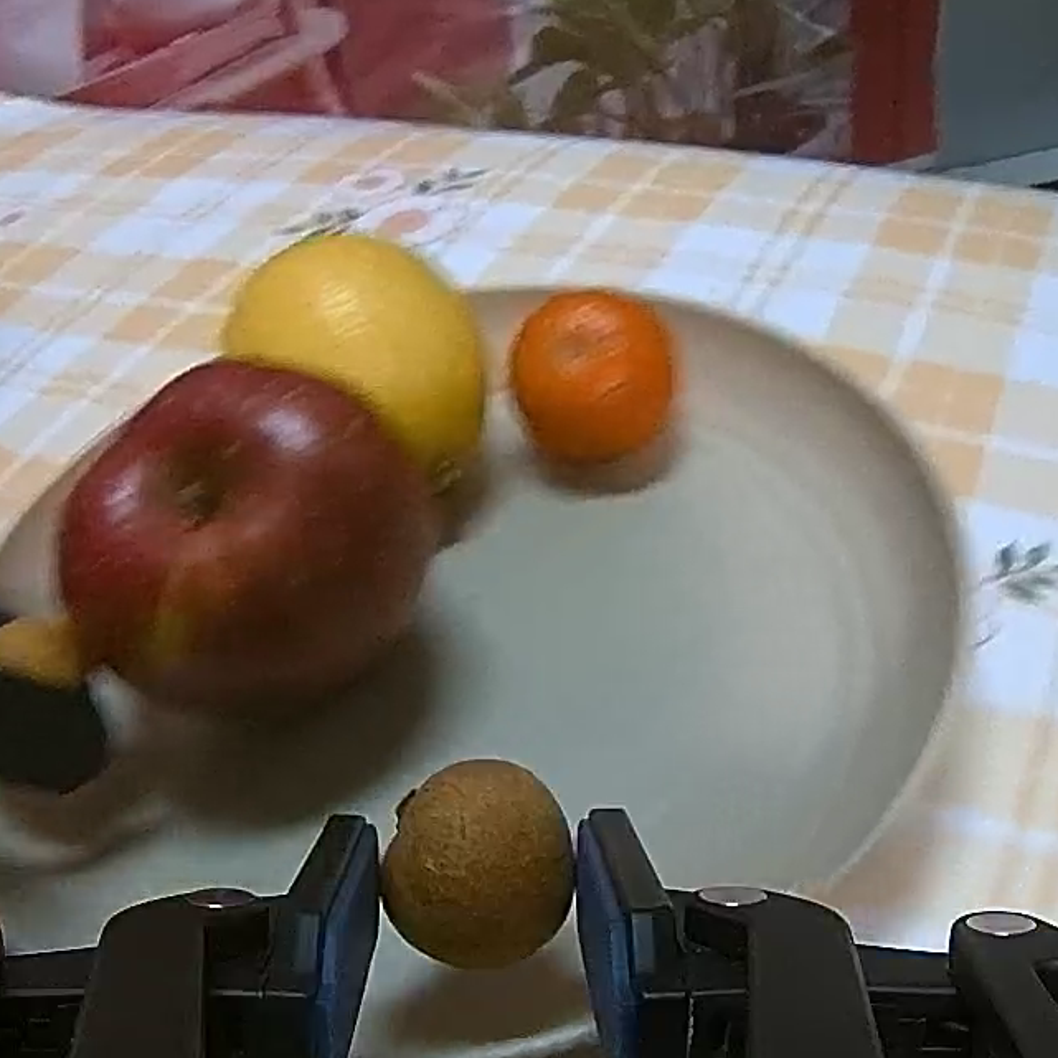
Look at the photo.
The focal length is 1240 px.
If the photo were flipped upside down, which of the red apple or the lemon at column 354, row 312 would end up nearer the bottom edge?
The lemon.
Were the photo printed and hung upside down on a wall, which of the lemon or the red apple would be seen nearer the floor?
The lemon.
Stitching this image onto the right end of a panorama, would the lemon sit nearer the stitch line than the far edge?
Yes.
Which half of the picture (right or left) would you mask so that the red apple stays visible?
Right.
